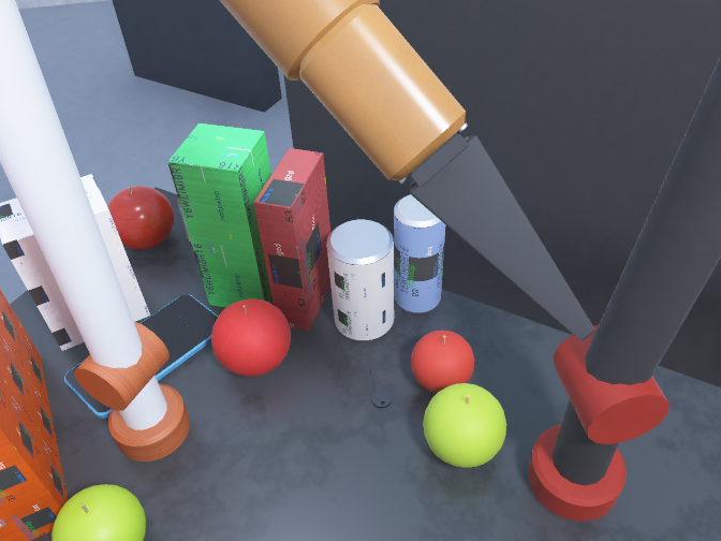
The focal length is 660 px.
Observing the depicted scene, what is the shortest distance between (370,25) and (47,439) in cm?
52.1

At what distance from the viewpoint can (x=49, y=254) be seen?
45.1 centimetres

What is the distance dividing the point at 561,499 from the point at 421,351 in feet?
0.596

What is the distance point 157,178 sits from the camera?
2550mm

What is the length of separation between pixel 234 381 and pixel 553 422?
322mm

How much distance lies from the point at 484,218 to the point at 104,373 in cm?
38.6

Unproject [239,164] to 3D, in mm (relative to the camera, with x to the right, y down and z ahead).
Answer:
(-112, -98, 615)

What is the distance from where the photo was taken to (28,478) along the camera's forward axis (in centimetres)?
52.3

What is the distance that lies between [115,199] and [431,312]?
1.317ft

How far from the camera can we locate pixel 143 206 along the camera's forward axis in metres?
0.789

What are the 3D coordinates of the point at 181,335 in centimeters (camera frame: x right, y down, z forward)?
(-19.4, 7.0, 72.1)

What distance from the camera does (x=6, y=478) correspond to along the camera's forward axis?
20.17 inches

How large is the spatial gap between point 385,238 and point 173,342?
259mm

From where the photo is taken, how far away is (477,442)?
56.0 cm

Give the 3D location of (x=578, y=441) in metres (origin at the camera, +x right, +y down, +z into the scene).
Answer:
(0.171, 0.134, 0.512)

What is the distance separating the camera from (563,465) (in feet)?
1.787

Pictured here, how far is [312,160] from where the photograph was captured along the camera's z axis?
0.657 meters

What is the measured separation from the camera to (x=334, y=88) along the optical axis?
0.844ft
